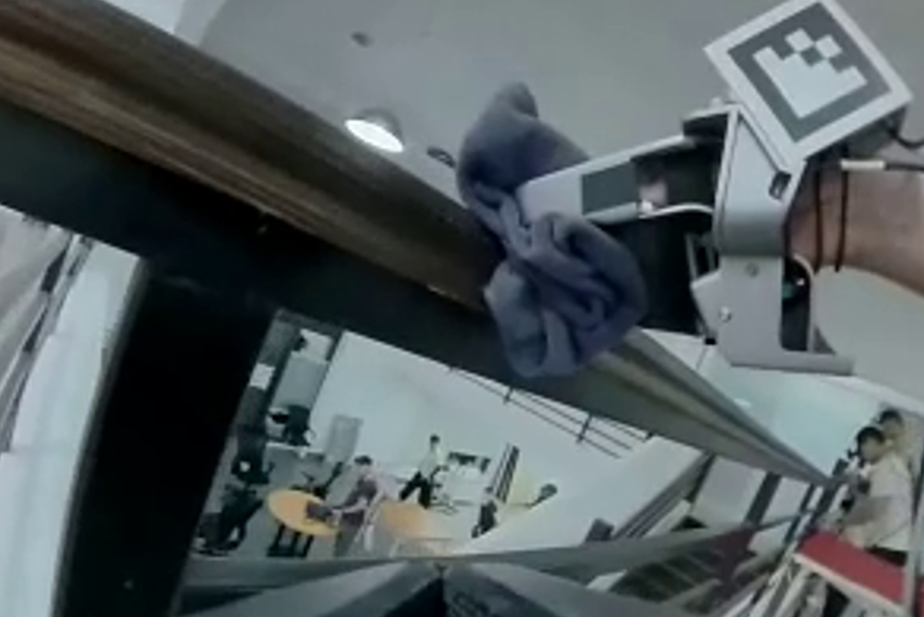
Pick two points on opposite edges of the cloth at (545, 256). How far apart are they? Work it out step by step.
True span ≈ 14.5 cm
Opposite edges: (478, 121), (595, 356)
Span in pixels = √((595 − 478)² + (356 − 121)²) = 263 px
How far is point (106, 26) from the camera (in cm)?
13.4
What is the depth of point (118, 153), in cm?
15.3
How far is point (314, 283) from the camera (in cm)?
21.9
